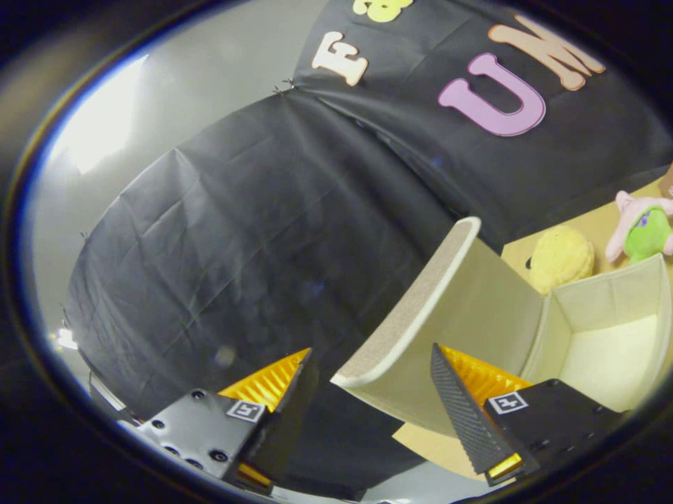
which nearer the yellow plush toy at 559,257 or the spot at 509,387	The spot at 509,387.
the yellow plush toy at 559,257 to the spot at 224,327 dist	87.9cm.
camera-to-spot at 377,159 distance	83.3cm.
sensor-to-spot at 224,327 distance	59.3cm.
depth to the spot at 553,266	31.8cm.
farther one between the spot at 195,327 and the spot at 205,210	The spot at 205,210.
the spot at 381,259 z-depth	73.1cm.
